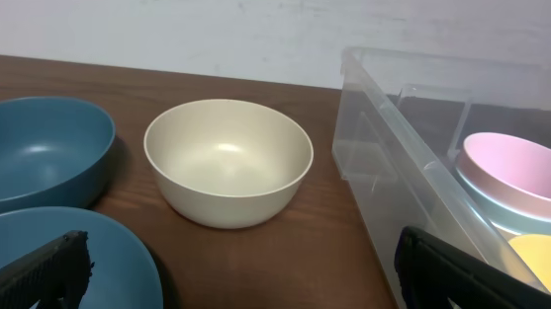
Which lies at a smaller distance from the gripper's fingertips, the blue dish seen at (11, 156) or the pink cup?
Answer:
pink cup
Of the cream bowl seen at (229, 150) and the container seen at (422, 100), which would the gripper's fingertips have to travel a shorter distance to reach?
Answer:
cream bowl
